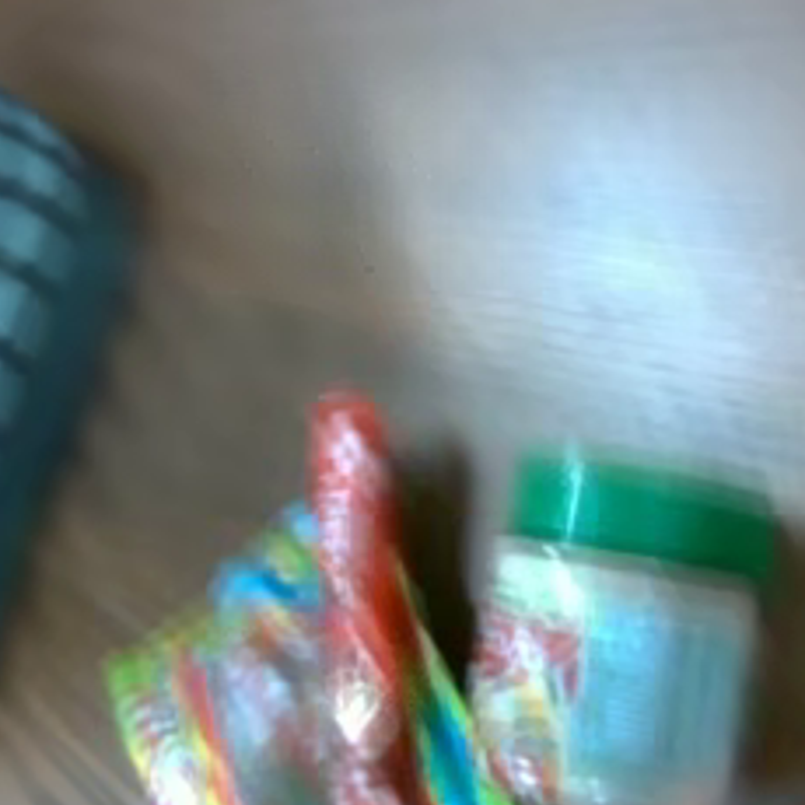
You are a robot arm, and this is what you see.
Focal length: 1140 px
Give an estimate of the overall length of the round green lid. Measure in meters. about 0.066 metres
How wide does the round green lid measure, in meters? about 0.021 metres
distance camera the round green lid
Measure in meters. about 0.271 metres
